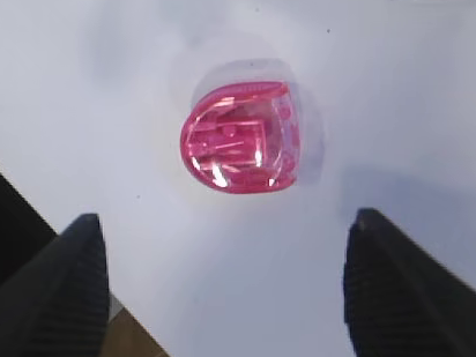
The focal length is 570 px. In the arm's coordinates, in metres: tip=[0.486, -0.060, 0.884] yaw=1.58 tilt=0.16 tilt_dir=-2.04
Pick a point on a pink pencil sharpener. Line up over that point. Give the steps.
Pink pencil sharpener: at (239, 138)
Going straight down, the gripper lands at: (248, 110)
Offset right in the image ≈ -0.003 m
Offset up in the image ≈ -0.009 m
Image right, in the arm's axes = (cos(yaw), sin(yaw)) = (cos(1.58), sin(1.58)) = (-0.009, 1.000)
Image up, in the arm's axes = (-sin(yaw), cos(yaw)) = (-1.000, -0.009)
Move = offset right · image right + offset up · image up = -0.003 · (-0.009, 1.000) + (-0.009) · (-1.000, -0.009) = (0.009, -0.003) m
Target = tip + move = (0.486, -0.060) + (0.009, -0.003) = (0.495, -0.063) m
Distance to move = √(0.009² + (-0.003)²) = 0.009 m
Lined up to begin with (within 0.02 m)? 0.009 < 0.02, so yes
